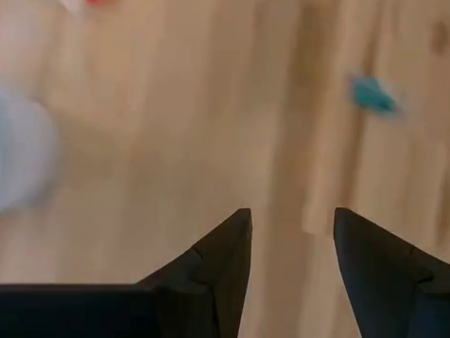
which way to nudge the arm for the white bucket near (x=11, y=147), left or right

left

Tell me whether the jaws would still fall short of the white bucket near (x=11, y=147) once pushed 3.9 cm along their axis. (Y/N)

Y

